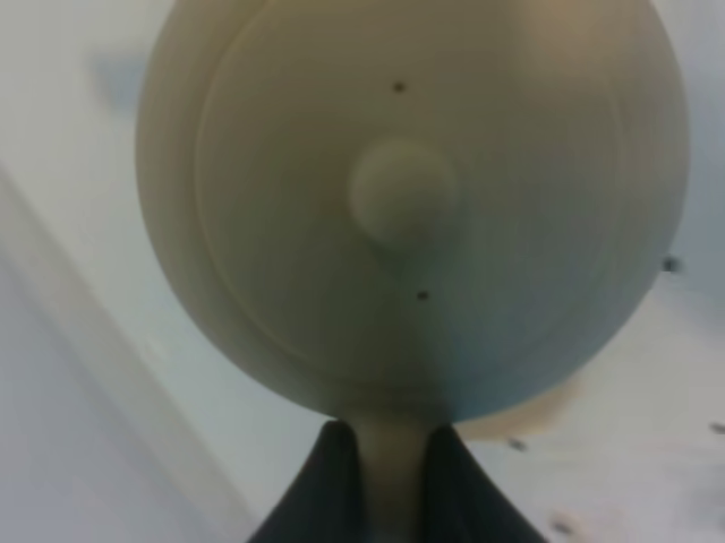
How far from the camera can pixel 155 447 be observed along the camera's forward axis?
414 mm

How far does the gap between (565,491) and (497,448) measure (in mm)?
39

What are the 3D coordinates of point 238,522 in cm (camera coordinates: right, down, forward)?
(-8.6, 16.3, 45.6)

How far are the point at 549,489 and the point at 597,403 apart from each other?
0.071 metres

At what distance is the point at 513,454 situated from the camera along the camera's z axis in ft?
1.095

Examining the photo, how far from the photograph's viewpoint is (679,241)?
9.20 inches

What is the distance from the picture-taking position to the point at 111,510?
1.505ft

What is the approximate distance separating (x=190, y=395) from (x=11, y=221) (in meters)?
0.125

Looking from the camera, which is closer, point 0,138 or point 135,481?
point 0,138

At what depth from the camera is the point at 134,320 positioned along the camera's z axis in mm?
350

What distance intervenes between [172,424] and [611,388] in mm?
243

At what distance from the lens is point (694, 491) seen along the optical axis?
0.989ft

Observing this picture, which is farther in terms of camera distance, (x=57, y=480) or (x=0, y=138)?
(x=57, y=480)

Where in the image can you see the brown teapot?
(414, 203)

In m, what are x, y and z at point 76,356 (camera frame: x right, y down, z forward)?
(-0.157, 0.044, 0.373)

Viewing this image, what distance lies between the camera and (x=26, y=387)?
400 mm

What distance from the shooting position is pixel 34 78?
286 mm
